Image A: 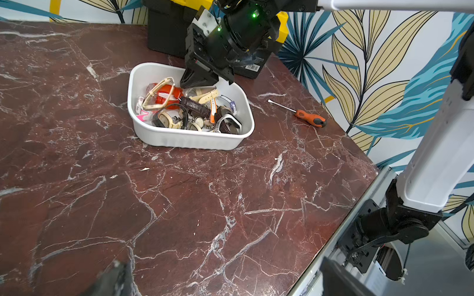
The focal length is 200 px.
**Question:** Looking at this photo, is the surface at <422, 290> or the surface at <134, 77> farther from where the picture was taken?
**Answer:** surface at <422, 290>

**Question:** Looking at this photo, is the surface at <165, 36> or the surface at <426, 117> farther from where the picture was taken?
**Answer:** surface at <426, 117>

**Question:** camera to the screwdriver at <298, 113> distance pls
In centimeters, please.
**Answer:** 62.4

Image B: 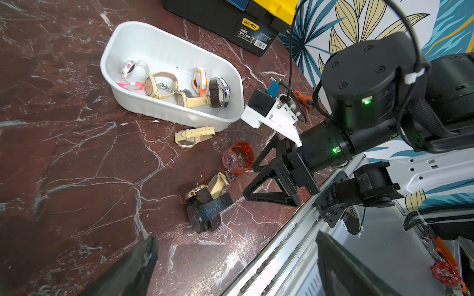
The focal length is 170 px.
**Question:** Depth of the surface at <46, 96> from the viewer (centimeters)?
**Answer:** 25.0

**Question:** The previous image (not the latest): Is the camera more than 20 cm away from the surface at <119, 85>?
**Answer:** yes

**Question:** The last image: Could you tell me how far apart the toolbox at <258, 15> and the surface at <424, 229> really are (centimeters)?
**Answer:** 95.1

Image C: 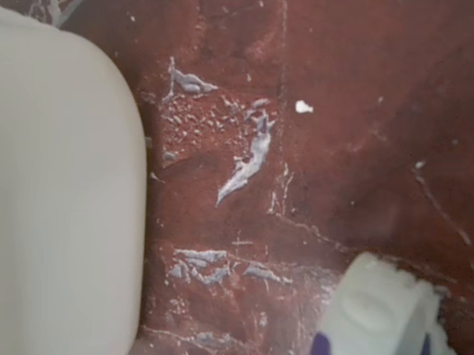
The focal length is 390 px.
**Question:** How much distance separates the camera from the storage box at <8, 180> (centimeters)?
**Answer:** 10.7

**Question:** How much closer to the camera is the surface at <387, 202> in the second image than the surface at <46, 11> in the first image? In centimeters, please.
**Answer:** 9.3

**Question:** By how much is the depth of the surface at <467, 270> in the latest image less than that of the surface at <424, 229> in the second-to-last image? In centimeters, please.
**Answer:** 55.8

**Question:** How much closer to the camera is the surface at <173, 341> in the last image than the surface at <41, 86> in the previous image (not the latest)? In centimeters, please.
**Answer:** 7.6

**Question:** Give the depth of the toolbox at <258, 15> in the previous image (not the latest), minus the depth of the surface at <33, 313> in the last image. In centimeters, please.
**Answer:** 34.0

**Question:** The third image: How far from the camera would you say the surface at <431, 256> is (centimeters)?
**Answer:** 9.2

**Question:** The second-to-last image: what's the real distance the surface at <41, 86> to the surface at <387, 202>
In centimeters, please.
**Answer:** 65.1

